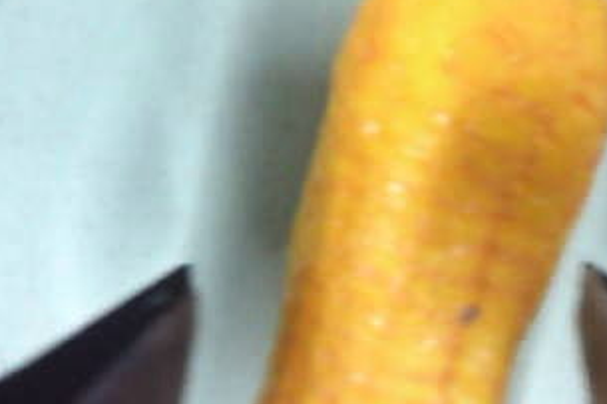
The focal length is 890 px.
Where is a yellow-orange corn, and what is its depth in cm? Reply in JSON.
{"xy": [482, 66], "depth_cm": 11.1}
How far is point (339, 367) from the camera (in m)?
0.115
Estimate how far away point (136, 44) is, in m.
0.148
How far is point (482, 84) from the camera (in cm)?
11.1
